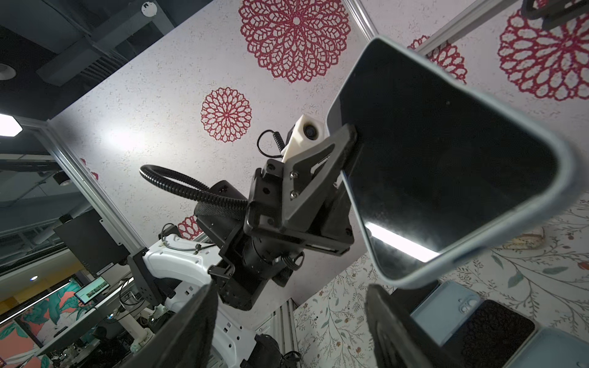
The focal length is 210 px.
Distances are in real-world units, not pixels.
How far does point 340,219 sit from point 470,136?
113 millimetres

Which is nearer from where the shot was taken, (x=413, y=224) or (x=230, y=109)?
(x=413, y=224)

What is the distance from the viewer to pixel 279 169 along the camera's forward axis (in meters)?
0.19

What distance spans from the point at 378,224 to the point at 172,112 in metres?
0.76

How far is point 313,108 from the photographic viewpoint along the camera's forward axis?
0.72 m

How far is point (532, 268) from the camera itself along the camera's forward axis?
1.210 feet

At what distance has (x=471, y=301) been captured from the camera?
1.254 feet

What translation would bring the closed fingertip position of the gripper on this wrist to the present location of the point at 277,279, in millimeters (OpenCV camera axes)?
(-17, 63, 155)

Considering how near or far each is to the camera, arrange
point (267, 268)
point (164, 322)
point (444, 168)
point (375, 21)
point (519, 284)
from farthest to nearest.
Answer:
point (164, 322)
point (375, 21)
point (519, 284)
point (267, 268)
point (444, 168)

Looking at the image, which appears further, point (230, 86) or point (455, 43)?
point (230, 86)

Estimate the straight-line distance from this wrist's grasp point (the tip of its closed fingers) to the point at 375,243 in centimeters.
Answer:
4.7

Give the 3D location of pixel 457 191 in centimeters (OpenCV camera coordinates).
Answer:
(5.8, 0.4, 7.3)

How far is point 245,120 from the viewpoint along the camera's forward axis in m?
0.70

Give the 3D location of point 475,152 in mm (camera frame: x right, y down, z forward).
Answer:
(62, -8, 70)

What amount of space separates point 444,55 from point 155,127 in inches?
34.67

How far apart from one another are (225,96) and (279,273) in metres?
0.62

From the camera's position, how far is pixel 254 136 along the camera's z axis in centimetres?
70.7

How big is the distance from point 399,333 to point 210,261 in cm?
31.1

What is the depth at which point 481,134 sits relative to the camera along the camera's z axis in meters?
0.07

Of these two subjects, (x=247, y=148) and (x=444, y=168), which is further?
(x=247, y=148)

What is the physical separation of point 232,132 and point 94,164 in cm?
44.8

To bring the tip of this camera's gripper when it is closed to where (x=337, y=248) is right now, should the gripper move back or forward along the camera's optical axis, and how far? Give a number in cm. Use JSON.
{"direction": "forward", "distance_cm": 9.2}

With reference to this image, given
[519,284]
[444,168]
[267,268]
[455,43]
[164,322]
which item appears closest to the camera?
[444,168]

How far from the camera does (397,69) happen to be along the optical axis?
4.53 inches

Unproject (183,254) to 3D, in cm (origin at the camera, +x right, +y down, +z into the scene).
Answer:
(-18.7, 12.0, 35.0)

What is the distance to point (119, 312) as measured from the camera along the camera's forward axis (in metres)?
0.82

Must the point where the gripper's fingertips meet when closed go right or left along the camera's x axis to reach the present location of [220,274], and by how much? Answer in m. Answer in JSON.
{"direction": "left", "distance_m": 0.094}
